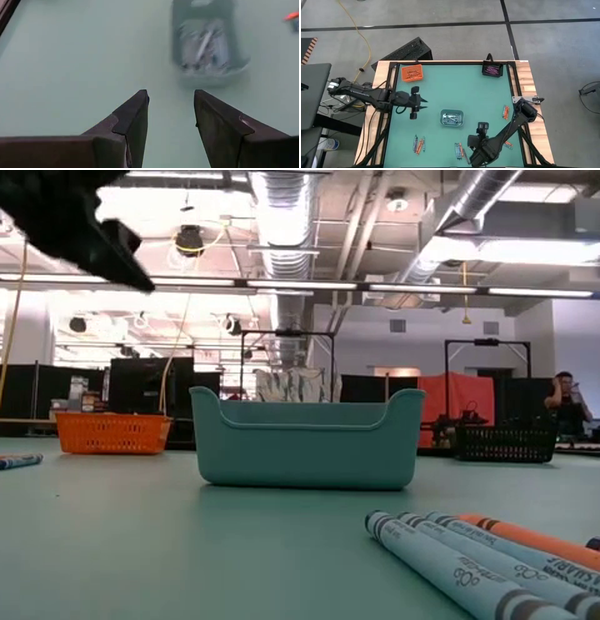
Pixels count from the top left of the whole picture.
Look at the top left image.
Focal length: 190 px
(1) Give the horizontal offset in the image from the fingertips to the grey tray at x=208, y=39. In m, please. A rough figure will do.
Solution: 0.08 m right
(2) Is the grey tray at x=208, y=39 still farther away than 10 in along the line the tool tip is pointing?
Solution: no
